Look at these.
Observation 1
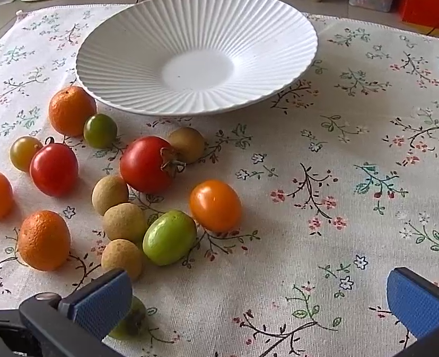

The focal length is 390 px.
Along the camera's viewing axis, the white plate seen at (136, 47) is 355 millimetres out.
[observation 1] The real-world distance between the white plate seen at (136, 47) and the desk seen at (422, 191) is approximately 279 millimetres.
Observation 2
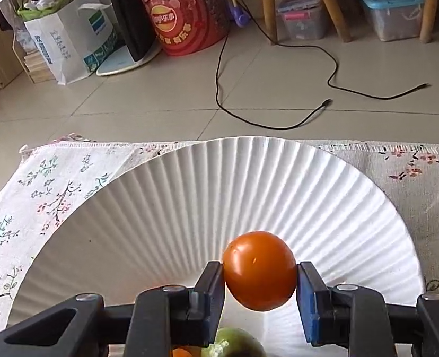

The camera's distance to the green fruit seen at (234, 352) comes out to 143 millimetres.
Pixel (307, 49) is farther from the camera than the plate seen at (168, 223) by 799 millimetres.
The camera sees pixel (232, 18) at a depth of 1258 millimetres.
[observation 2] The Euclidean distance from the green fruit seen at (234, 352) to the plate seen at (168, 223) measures 100 millimetres.
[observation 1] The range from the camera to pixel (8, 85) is 373 millimetres.
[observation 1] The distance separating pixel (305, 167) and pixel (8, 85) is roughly 319 millimetres.
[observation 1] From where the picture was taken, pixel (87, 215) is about 260 millimetres away.
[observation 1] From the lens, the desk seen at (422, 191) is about 255 millimetres away.
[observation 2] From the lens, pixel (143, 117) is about 1071 millimetres away.
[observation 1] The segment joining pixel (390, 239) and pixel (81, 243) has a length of 200 millimetres.
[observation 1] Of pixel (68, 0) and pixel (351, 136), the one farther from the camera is pixel (68, 0).
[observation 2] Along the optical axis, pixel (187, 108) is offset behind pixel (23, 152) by 595 millimetres.
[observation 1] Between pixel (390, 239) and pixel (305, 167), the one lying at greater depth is pixel (305, 167).
